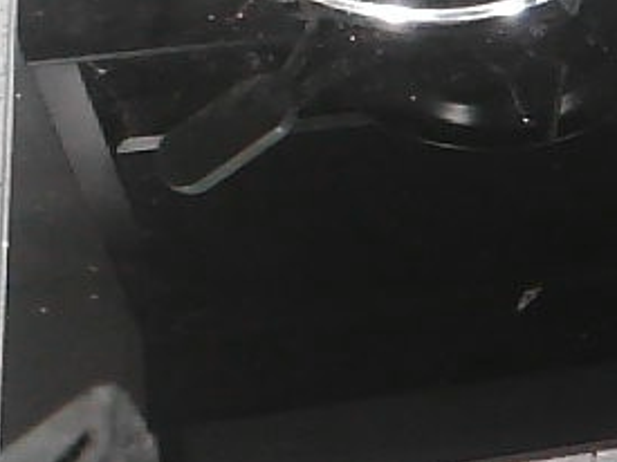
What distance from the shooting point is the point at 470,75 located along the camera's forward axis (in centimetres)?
35.8

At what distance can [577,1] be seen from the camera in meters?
0.364

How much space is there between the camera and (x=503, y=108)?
349mm

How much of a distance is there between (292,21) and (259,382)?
13.2 centimetres

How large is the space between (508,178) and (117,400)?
0.795ft

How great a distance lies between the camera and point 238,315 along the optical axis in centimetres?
31.7

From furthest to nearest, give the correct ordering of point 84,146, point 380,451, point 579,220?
point 84,146 > point 579,220 > point 380,451

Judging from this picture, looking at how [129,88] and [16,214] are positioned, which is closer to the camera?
[16,214]

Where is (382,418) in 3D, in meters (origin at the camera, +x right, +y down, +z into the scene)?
(0.020, 0.051, 0.297)

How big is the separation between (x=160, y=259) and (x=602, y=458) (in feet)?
0.454

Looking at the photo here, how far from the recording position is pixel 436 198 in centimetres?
33.3

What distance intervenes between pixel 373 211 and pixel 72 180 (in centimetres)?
9.1

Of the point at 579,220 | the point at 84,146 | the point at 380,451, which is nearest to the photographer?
the point at 380,451

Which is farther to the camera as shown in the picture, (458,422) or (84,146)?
(84,146)

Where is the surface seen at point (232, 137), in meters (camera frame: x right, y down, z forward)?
(-0.023, -0.029, 0.351)

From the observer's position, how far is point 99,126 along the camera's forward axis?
357 mm

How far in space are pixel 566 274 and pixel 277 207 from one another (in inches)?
3.51

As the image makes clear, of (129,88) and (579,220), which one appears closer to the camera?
(579,220)

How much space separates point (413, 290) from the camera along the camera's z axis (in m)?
0.317

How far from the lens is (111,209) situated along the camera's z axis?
340 millimetres

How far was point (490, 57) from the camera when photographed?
0.361m

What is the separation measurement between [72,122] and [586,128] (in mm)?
162

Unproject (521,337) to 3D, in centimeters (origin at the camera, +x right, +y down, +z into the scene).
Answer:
(6.0, 3.0, 30.6)
